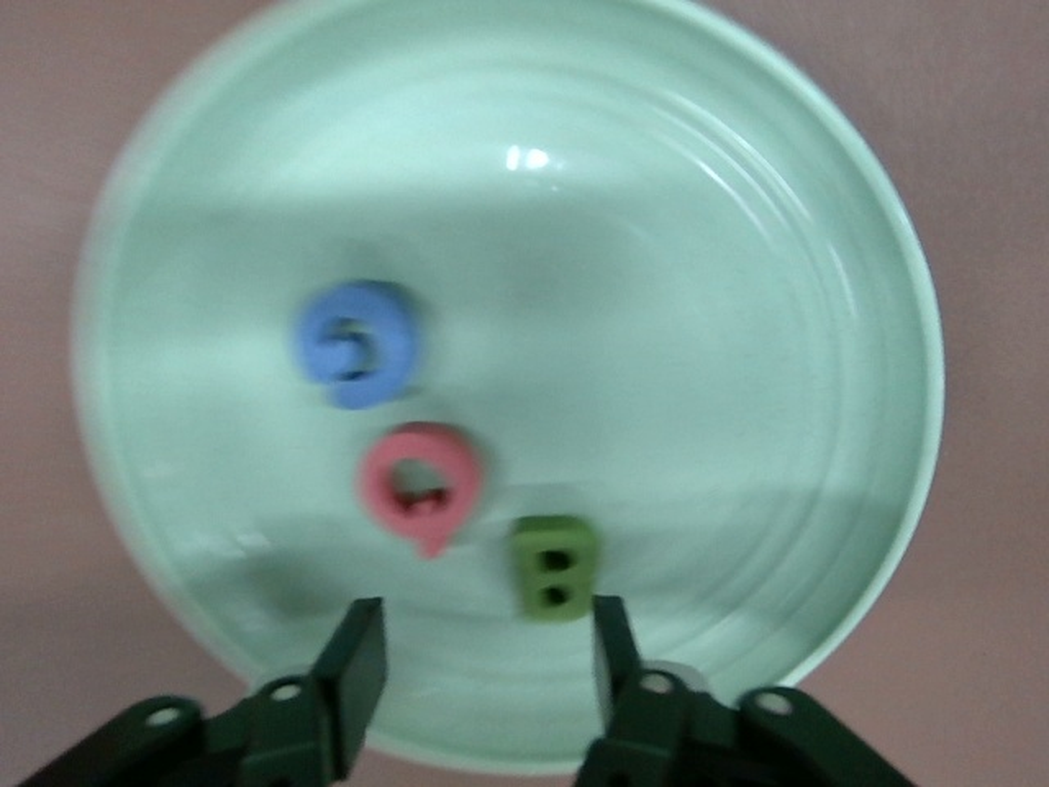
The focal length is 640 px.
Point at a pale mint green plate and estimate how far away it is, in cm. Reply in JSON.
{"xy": [653, 253], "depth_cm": 15.0}
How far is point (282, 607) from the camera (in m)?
0.183
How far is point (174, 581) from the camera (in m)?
0.170
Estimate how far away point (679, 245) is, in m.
0.148
